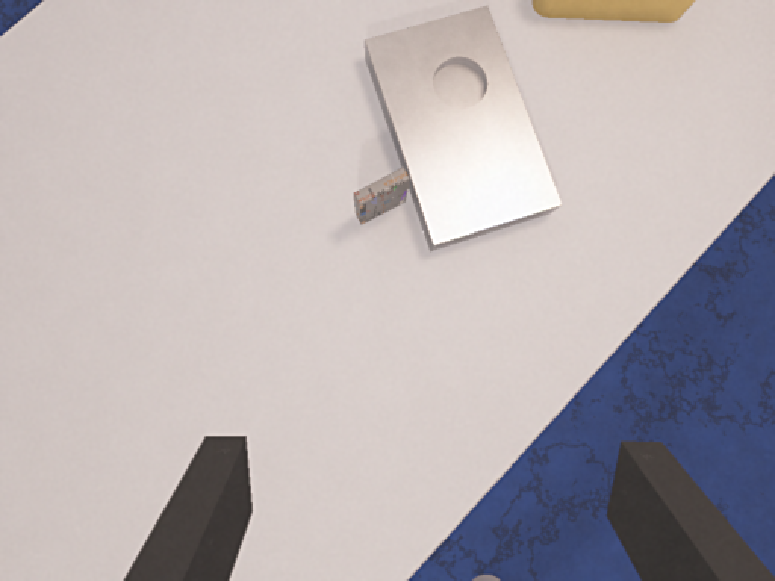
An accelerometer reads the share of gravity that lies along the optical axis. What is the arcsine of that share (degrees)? About 83 degrees
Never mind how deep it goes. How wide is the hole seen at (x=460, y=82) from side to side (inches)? About 1.7 inches
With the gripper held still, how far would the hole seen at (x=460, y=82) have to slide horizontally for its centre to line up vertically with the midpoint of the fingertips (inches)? About 9.6 inches
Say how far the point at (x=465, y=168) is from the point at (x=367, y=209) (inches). About 3.3 inches
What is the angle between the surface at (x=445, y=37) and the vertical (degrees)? About 90 degrees
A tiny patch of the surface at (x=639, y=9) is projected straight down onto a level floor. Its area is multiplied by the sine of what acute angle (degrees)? About 0 degrees
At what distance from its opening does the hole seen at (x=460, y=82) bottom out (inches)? About 0.4 inches
